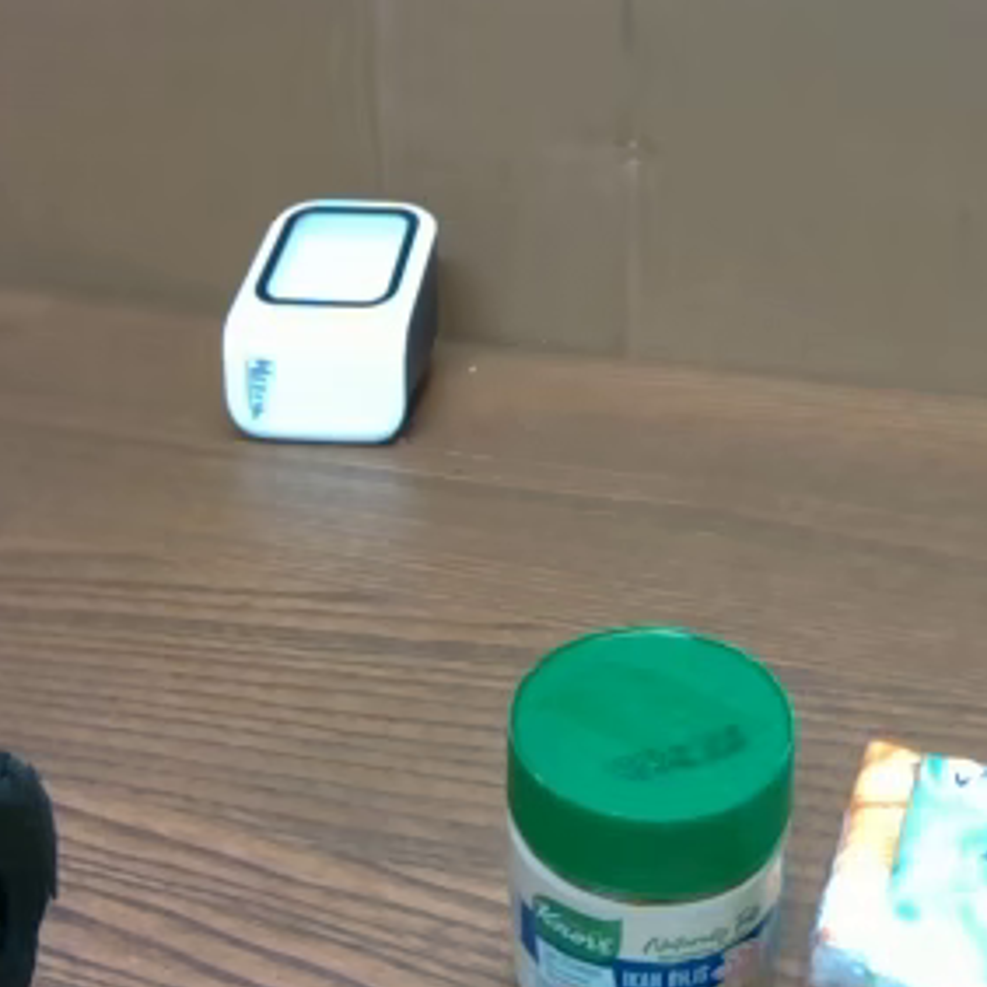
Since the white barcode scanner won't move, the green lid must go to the left in the image to meet it.
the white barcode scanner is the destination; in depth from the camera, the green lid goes farther
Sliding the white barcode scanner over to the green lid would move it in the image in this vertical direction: down.
